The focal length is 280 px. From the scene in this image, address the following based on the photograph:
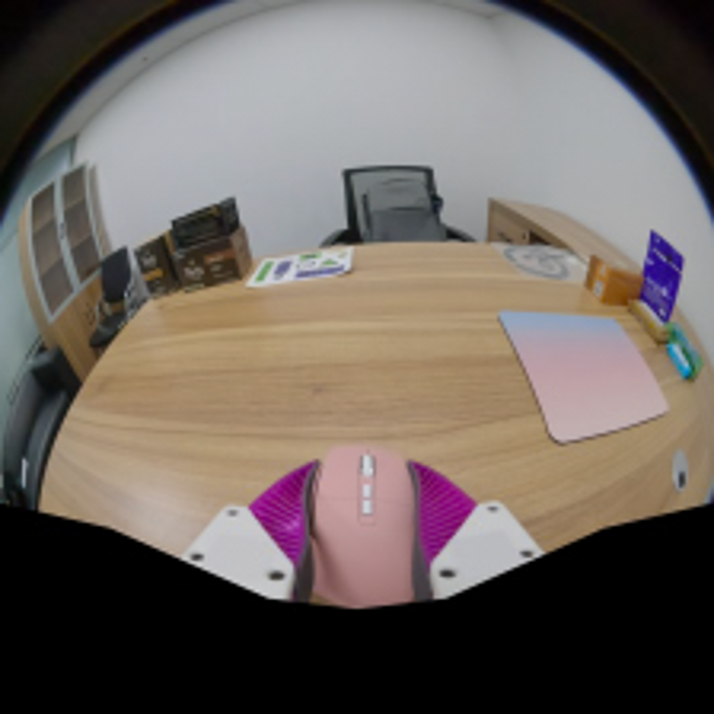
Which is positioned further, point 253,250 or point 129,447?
point 253,250

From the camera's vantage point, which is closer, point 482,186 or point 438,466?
point 438,466

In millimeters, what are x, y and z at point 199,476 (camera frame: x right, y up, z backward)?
(-144, -109, -205)

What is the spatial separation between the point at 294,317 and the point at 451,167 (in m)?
1.510

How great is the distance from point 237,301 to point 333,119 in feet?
4.565

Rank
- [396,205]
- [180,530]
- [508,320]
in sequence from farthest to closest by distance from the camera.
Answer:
[396,205]
[508,320]
[180,530]

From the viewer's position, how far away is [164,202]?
4.397 feet

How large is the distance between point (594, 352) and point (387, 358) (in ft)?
0.938

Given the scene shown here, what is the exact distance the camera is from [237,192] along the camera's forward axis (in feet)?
4.545

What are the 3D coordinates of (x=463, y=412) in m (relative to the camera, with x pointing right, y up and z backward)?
(0.097, -0.051, -0.238)

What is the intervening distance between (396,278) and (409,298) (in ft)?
0.219

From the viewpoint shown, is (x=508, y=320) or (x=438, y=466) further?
(x=508, y=320)

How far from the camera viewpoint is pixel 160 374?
319 mm

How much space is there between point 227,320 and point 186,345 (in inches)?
3.06

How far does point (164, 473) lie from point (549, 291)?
601 millimetres

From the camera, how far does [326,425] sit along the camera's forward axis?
24.3 centimetres

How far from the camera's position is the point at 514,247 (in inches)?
21.52

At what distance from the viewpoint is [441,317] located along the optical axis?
353mm

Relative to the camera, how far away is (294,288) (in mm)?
455

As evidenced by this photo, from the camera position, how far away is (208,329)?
38.6 centimetres

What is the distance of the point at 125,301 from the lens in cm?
142.0

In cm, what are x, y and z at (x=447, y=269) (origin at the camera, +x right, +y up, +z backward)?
(16.1, 15.5, -46.3)

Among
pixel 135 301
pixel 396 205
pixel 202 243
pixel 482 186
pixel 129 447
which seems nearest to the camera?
pixel 129 447
